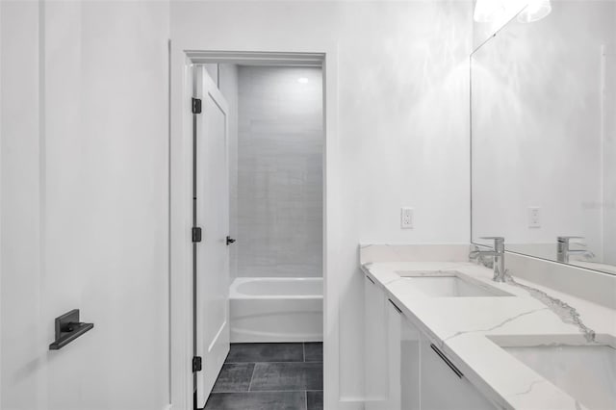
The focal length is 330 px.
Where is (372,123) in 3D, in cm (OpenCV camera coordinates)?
(37, -46, 187)

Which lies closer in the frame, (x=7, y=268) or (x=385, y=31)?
(x=7, y=268)

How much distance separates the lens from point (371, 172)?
1.88 metres

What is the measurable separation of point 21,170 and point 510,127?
6.12 feet

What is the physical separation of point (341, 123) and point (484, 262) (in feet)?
3.50

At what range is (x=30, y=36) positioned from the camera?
2.64 ft

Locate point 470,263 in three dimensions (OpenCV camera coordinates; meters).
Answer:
(0.90, 0.32, 1.84)

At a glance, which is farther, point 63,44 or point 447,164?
point 447,164

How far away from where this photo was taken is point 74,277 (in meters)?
0.97

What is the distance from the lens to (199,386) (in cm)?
190

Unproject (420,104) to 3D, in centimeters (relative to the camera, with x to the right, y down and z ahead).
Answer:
(64, -57, 188)

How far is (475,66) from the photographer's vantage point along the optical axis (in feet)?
6.02

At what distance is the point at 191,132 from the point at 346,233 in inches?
41.5

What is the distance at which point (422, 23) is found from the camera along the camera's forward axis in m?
1.88

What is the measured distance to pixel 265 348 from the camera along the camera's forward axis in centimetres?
274

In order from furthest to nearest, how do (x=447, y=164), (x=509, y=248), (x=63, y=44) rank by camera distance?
(x=447, y=164)
(x=509, y=248)
(x=63, y=44)

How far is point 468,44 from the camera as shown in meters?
1.89

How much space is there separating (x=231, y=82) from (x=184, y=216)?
6.48 feet

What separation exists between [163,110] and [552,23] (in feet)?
5.91

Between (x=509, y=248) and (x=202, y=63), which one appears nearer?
(x=509, y=248)

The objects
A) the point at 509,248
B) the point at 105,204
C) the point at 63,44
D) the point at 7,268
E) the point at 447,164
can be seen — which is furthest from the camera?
the point at 447,164

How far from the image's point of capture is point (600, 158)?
1.11 m

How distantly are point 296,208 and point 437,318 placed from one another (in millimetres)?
2663
